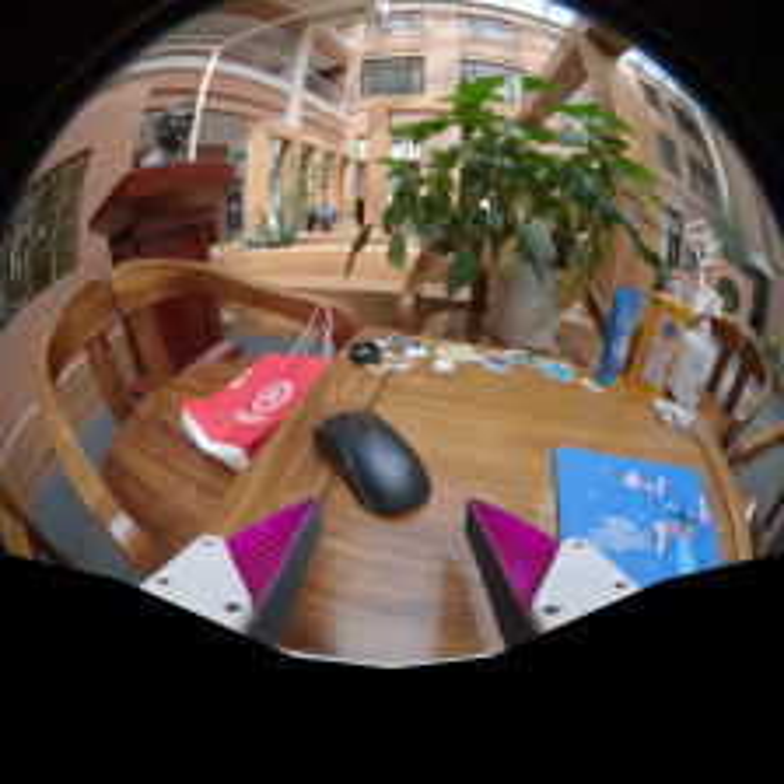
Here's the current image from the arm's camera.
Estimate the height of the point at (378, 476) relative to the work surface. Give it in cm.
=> 2.4 centimeters.
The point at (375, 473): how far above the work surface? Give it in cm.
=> 2.4 centimeters.
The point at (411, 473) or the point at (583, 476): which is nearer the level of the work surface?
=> The point at (583, 476).
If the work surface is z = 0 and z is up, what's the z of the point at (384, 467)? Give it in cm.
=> 2.7 centimeters.
